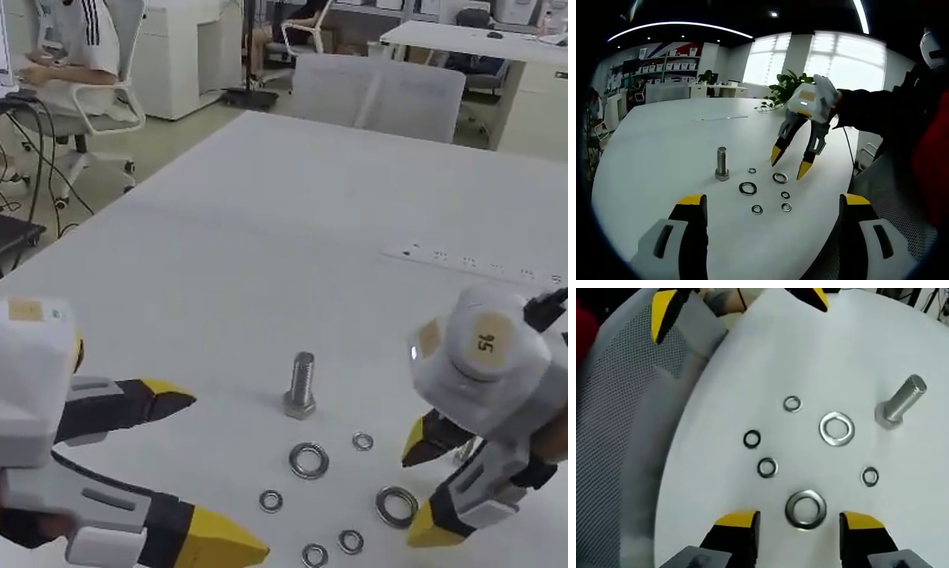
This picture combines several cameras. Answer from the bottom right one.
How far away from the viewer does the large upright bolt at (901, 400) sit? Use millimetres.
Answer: 110 mm
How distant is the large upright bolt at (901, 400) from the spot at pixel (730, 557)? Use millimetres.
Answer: 166 mm
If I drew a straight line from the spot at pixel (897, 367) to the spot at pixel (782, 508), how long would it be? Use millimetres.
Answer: 233 mm
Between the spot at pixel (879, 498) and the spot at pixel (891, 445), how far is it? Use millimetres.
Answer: 56 mm
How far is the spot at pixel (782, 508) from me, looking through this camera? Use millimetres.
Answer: 137 mm
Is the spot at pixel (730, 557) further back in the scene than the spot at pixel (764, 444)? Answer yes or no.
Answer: no
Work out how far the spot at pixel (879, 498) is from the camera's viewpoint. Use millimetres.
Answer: 121 mm
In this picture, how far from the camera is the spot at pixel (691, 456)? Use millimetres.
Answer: 174 mm
